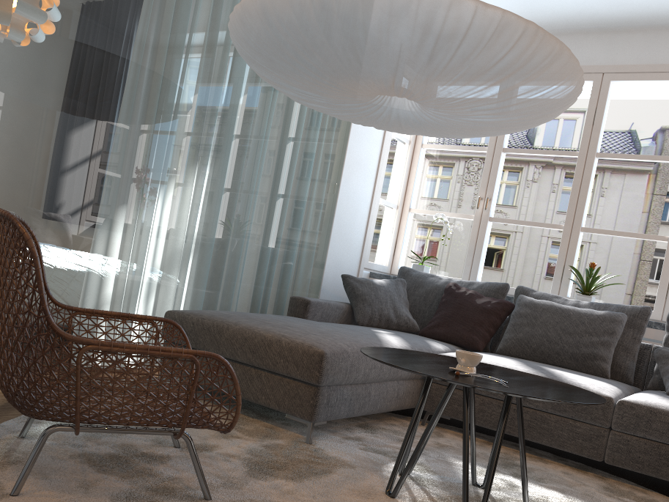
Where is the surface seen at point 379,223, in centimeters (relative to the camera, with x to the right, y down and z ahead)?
(445, -265, 6473)

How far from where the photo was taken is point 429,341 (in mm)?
3818

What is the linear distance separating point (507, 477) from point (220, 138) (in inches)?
89.4

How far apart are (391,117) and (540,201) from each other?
6112cm

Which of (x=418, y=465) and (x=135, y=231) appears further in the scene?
(x=135, y=231)

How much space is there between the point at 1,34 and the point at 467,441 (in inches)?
90.1

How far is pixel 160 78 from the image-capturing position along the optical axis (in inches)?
127

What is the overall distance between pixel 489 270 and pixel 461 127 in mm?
61785

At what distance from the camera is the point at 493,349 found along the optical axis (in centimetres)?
420

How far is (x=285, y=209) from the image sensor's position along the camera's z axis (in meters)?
4.13

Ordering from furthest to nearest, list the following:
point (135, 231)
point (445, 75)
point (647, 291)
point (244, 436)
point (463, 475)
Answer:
point (647, 291), point (135, 231), point (244, 436), point (445, 75), point (463, 475)

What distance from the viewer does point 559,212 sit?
2349 inches

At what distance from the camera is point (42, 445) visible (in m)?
1.64

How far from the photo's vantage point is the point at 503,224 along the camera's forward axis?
62.7m

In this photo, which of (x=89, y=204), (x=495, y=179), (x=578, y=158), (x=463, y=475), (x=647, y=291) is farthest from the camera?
(x=647, y=291)

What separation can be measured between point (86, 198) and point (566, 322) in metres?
2.68

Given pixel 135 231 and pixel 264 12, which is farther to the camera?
pixel 135 231

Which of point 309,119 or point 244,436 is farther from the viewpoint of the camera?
point 309,119

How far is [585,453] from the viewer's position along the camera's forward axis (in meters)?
2.92

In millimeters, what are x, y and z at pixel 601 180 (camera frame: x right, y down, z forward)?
(23645, -6202, 57726)

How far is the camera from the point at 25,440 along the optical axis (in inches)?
80.2

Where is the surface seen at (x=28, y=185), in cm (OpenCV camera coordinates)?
(-126, -27, 274)

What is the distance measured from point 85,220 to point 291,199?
1.48 metres
